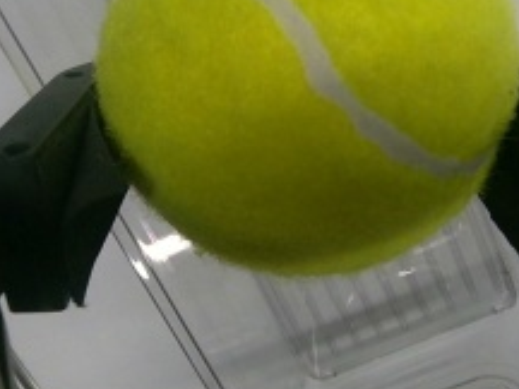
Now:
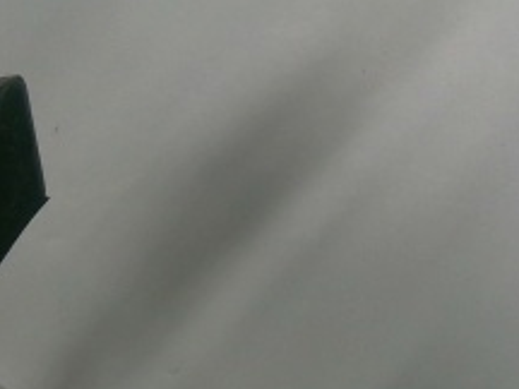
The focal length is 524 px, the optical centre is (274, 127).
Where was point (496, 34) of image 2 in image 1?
out of view
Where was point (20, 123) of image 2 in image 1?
on the gripper
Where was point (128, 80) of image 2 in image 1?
out of view
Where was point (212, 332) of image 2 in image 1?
out of view
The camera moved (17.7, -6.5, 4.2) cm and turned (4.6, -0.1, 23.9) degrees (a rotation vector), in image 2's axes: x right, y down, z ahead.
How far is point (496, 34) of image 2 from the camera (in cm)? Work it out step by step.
Match in image 1: out of view, so can't triangulate
Depth: about 15.5 cm
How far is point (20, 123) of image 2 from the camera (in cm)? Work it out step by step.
Match in image 1: it moves with the camera, so can't triangulate
Depth: about 8.3 cm
